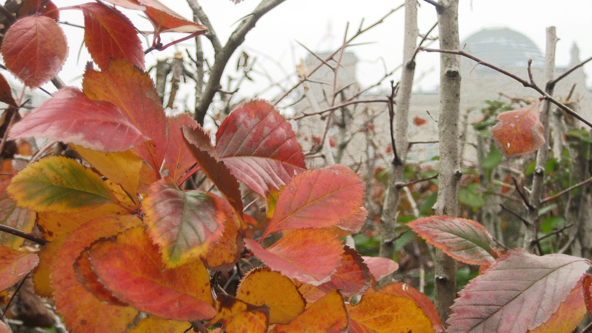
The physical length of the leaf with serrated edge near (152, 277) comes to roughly 7 cm.
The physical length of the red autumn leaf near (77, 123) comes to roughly 7 cm.
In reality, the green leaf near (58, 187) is 3 cm wide.
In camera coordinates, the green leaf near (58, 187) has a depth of 31 cm.
